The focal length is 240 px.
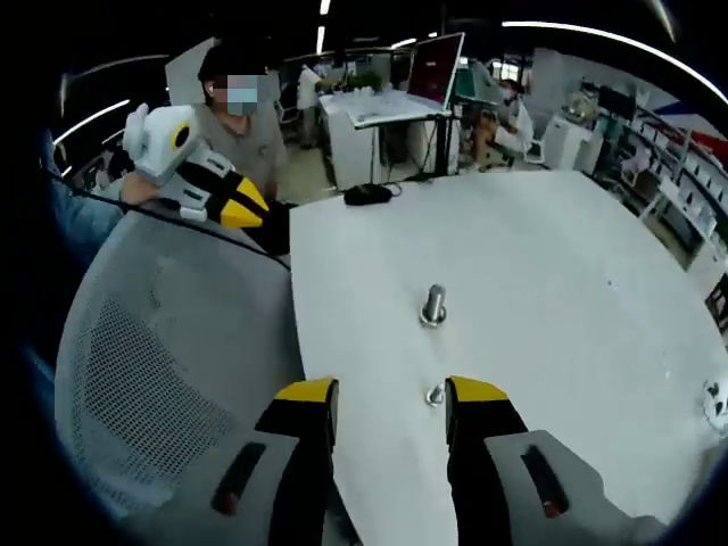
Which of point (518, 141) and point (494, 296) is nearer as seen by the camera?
point (494, 296)

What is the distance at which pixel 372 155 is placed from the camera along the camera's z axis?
2.042 meters

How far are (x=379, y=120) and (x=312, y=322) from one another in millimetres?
524

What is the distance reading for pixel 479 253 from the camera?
415 mm

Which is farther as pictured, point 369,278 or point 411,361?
point 369,278

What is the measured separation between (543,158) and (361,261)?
248.5 centimetres

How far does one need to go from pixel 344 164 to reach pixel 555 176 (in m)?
1.797

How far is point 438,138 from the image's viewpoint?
0.799m

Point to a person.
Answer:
[246,131]

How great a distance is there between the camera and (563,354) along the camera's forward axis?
0.260m

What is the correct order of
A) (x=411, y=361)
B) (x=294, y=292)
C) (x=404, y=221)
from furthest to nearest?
(x=404, y=221) → (x=294, y=292) → (x=411, y=361)

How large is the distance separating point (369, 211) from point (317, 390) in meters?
0.476

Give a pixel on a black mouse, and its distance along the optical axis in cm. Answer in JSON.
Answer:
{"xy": [366, 195], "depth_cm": 54.1}

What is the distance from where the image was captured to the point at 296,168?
2822mm

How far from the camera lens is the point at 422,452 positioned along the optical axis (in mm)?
209

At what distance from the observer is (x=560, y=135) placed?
84.43 inches

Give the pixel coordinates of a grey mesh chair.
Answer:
[148, 341]

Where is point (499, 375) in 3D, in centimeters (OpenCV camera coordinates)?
(15.7, 13.3, 26.0)

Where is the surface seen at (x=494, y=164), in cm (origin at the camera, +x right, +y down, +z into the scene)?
(128.0, -118.7, 222.7)

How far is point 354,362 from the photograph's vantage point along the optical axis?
0.967 feet

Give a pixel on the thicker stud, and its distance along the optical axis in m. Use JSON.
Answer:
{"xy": [433, 306], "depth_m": 0.294}

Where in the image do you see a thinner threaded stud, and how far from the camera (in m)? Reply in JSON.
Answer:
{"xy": [436, 395], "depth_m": 0.247}
